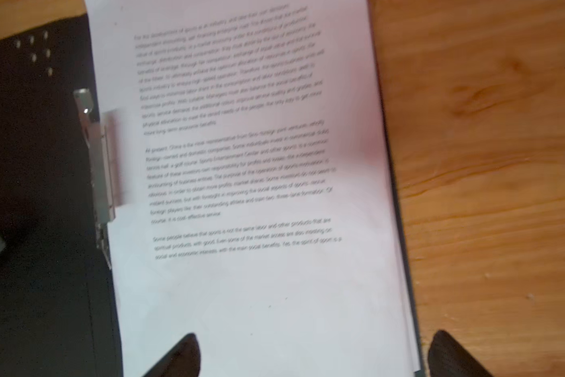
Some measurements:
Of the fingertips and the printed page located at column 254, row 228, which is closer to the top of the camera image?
the printed page located at column 254, row 228
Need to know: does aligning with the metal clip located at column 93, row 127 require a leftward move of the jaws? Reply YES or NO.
YES
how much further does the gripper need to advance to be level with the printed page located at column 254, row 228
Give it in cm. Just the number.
10.4
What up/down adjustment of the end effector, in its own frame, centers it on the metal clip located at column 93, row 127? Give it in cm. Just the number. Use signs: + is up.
3.6
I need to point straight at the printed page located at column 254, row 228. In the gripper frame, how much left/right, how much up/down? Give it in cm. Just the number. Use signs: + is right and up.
-4.3, -2.4
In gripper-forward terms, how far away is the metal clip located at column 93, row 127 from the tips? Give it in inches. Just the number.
5.5
